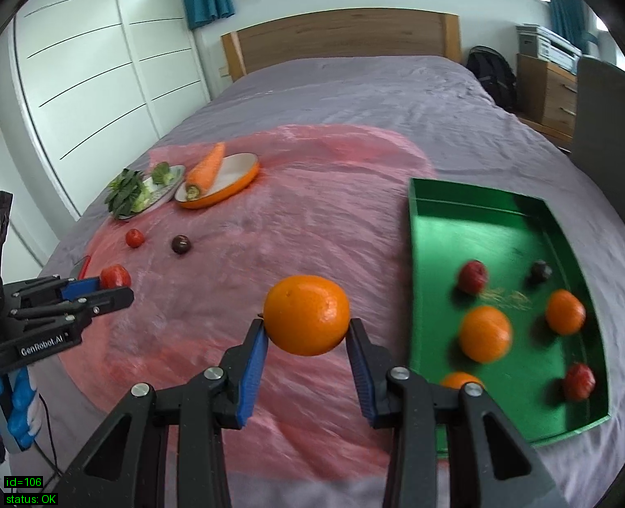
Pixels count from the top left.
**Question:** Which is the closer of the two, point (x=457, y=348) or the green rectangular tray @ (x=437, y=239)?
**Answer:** Point (x=457, y=348).

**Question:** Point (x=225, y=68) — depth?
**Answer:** ~1.439 meters.

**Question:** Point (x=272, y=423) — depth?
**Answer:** ~0.151 meters.

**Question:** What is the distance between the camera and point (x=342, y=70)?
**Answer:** ~0.996 meters.

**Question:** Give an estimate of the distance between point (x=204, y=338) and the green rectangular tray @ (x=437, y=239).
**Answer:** ~0.262 meters.

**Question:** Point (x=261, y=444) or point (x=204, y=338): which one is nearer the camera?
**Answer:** Point (x=261, y=444).

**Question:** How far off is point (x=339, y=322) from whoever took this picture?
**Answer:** ~0.105 meters.

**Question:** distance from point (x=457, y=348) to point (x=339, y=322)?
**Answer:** ~0.138 meters.

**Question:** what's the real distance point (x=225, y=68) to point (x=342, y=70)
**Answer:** ~1.032 meters.

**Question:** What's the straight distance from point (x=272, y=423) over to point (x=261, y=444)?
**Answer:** ~0.019 meters.

